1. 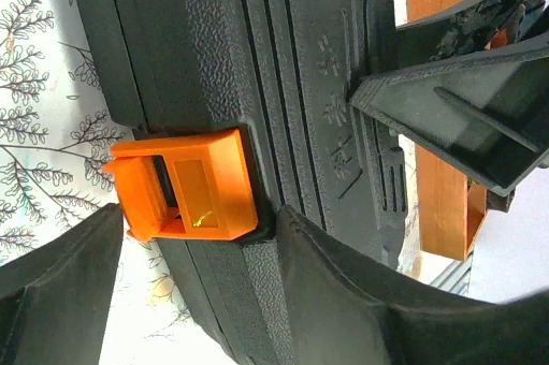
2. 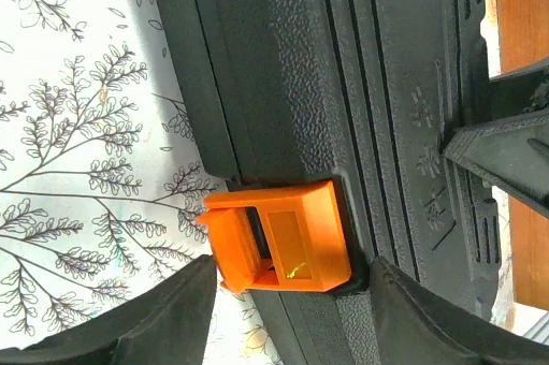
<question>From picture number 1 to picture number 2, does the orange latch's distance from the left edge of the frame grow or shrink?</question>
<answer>grow</answer>
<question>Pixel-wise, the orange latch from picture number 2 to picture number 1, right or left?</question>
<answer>left</answer>
